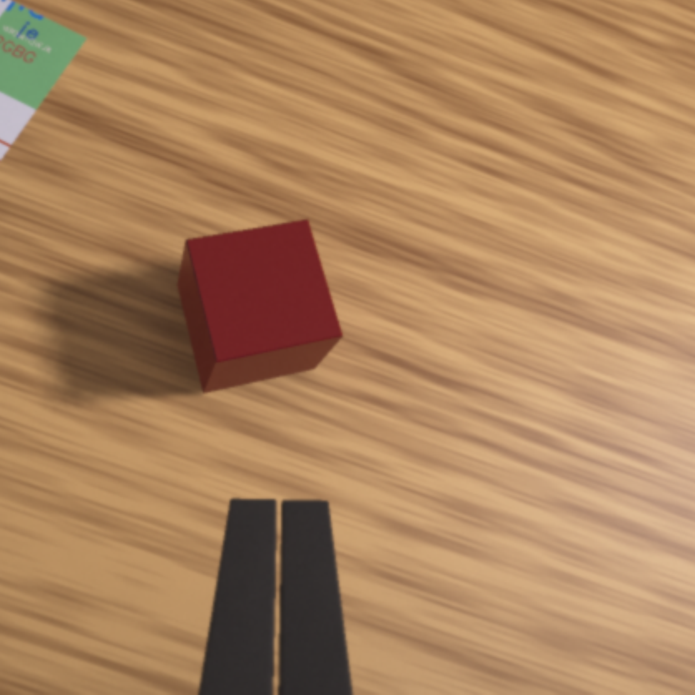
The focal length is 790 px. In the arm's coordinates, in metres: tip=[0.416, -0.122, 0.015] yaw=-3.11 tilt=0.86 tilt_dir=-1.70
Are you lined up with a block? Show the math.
Block: at (256, 305)
Going straight down, the gripper lands at: (229, 564)
Error right in the picture ≈ 0.000 m
Error up in the picture ≈ 0.056 m
Picture right, in the arm's axes = (cos(yaw), sin(yaw)) = (cos(-3.11), sin(-3.11)) = (-1.000, -0.032)
Picture up, in the arm's axes = (-sin(yaw), cos(yaw)) = (0.032, -1.000)
Move = error right × picture right + error up × picture up = 0.000 × (-1.000, -0.032) + 0.056 × (0.032, -1.000) = (0.002, -0.056) m
Target = tip + move = (0.416, -0.122) + (0.002, -0.056) = (0.418, -0.178) m
Distance to move = √(0.002² + (-0.056)²) = 0.056 m
Lined up (within 0.02 m)? 0.056 ≥ 0.02, so no
